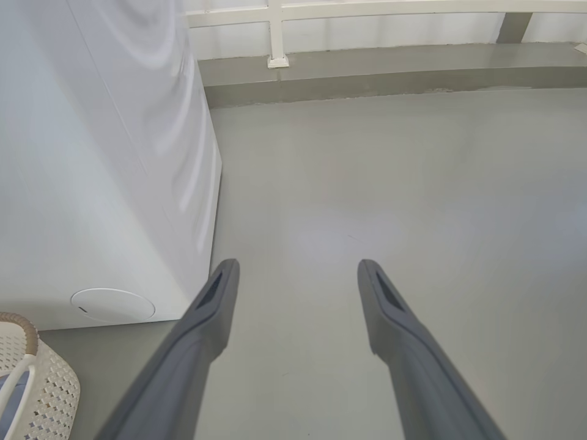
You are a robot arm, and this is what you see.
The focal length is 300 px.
### what is distance between the spot at <458, 137> and the basket located at <55, 379>
Give it in cm.
About 94.1cm, straight-line.

### Depth of the low white railing located at <276, 36> from the viewer (cm)?
Roughly 89.3cm.

### What is the direct line distance between the spot at <40, 263> and the low white railing located at <276, 36> (cm)?
That's roughly 86.6cm.

### Could you estimate how far the basket located at <55, 379> is from the camera (cm)?
Somewhere near 34.8cm.

### How far apart are the spot at <297, 62> and the spot at <79, 237> in real space, point to point (cm)?
Straight line: 94.3cm.

### Is the spot at <297, 62> less than 150cm away from where the picture was taken?
Yes.

### Next, the distance between the spot at <490, 150> and the spot at <527, 348>. Give it in cm.
Estimated: 51.1cm.

